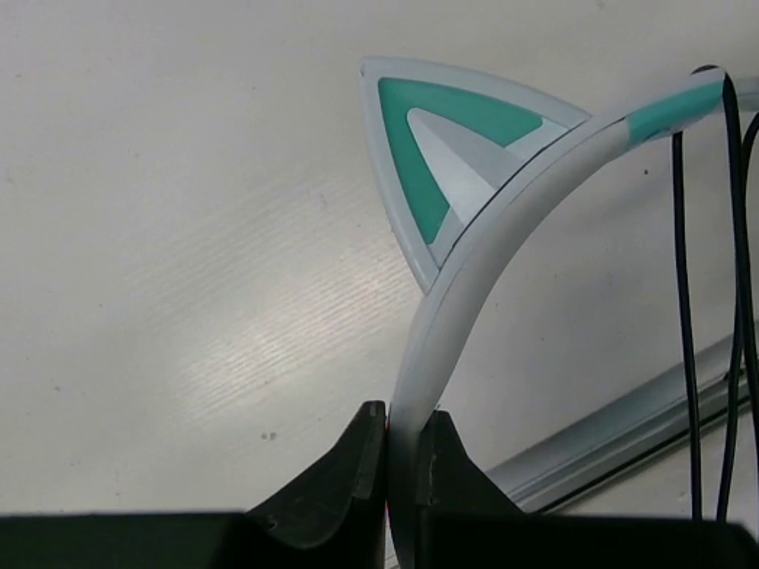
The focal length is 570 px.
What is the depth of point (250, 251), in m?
0.329
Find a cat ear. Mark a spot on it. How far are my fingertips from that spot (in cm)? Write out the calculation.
Where the fingertips would meet: pixel (408, 418), depth ≈ 14.9 cm
Cat ear: pixel (452, 131), depth ≈ 12.6 cm
Forward = object depth - fingertip depth = 12.6 - 14.9 = -2.3 cm
Right of the fingertips ≈ 1.1 cm
Down from the fingertips ≈ -6.6 cm
Distance = √(forward² + right² + down²) = √((-2.3)² + 1.1² + (-6.6)²) = 7.1 cm
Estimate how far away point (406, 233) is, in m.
0.128
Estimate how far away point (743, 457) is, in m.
0.326
